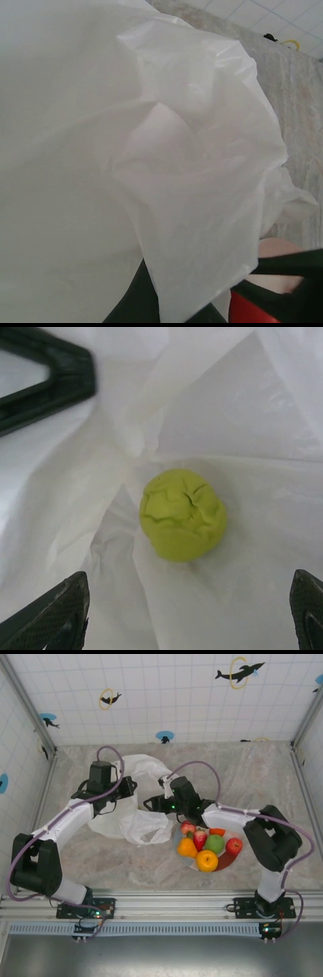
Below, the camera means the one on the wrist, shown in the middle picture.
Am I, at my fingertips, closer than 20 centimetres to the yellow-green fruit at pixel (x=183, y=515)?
Yes
